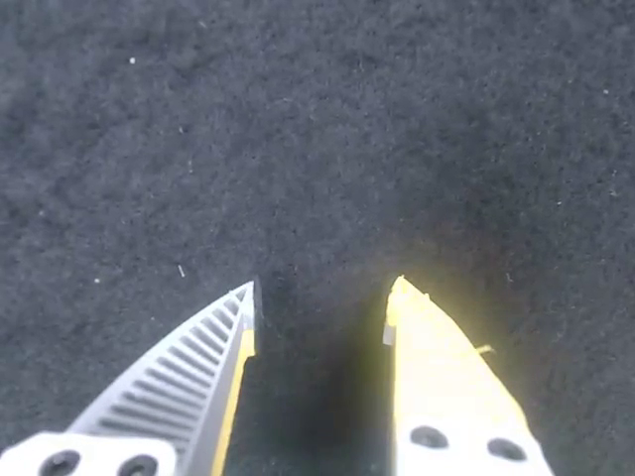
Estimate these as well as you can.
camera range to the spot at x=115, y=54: 10.6 centimetres
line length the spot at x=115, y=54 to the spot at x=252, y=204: 4.8 centimetres
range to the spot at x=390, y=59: 11.6 centimetres
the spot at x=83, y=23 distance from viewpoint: 10.4 centimetres
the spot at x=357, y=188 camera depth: 12.1 centimetres
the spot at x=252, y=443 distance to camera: 13.0 centimetres
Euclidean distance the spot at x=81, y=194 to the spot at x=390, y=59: 8.4 centimetres
